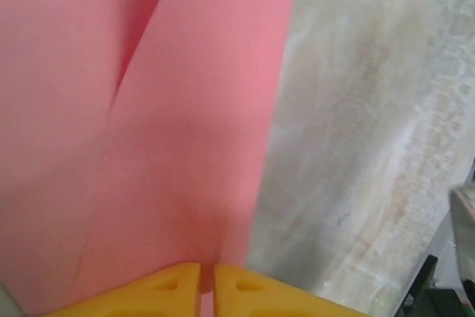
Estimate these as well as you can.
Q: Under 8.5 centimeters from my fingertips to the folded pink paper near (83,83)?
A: yes
